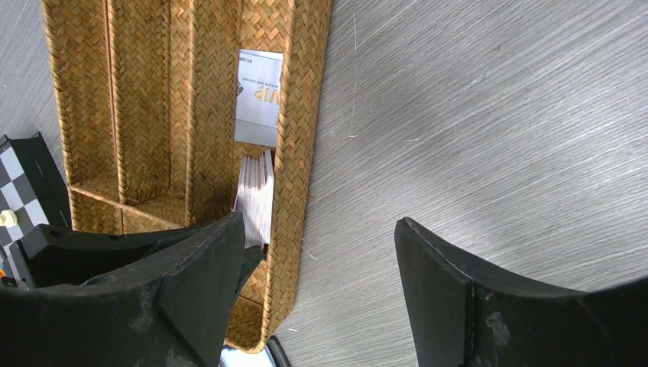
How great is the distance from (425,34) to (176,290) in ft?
0.77

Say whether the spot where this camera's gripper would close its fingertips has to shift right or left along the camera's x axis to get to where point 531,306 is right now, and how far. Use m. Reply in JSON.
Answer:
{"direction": "right", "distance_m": 0.036}

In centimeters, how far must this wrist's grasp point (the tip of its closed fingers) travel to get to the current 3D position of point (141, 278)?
8.4

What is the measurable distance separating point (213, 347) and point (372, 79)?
0.22m

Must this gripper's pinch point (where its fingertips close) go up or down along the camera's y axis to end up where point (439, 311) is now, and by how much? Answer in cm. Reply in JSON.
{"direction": "down", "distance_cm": 1.9}

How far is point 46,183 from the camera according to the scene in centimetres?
43.1

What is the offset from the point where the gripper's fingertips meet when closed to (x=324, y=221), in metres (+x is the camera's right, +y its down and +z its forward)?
(0.002, 0.017, 0.159)

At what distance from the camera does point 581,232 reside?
0.761 ft

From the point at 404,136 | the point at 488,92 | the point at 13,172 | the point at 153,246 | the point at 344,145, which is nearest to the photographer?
the point at 153,246

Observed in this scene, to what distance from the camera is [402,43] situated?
0.810 feet

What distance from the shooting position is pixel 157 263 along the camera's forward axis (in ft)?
0.29

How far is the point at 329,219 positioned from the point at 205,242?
205 millimetres

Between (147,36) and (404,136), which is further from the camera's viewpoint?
(147,36)

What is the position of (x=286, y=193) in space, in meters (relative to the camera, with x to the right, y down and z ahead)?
(-0.030, 0.006, 0.259)

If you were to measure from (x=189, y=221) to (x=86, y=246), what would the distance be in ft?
0.37

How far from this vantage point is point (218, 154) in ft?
1.00

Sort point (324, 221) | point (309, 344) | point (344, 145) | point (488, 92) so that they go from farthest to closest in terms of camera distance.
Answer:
point (309, 344)
point (324, 221)
point (344, 145)
point (488, 92)

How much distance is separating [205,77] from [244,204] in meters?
0.11

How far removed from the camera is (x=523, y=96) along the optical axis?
226 mm

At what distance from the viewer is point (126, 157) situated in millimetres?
306

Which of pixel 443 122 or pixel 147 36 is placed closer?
pixel 443 122

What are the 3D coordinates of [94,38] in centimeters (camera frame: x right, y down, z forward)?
(-23.6, -14.9, 33.3)

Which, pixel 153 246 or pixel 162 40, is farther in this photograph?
pixel 162 40

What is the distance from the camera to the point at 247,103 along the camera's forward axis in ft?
0.99

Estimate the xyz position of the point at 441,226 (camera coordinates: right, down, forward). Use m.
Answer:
(0.094, 0.034, 0.269)

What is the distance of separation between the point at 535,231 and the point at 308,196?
18.5 centimetres

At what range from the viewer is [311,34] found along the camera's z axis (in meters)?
0.24
